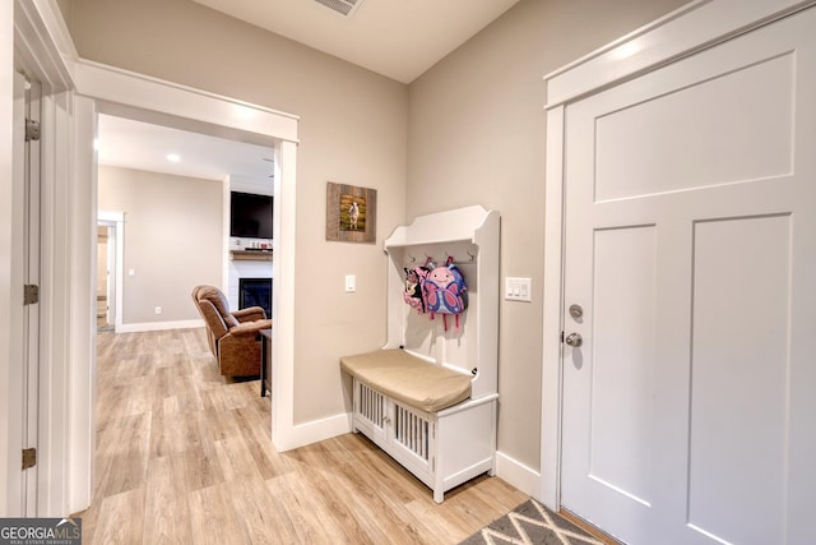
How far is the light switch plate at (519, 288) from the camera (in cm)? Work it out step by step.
Opposite edges: (504, 289), (531, 289)
True span ≈ 14.9 cm
Span in pixels = 531 − 504 = 27 px
Focal length ≈ 340 px
Distance from the camera = focal length × true span / span in pixels = 340 × 14.9 / 27 = 187.6 cm
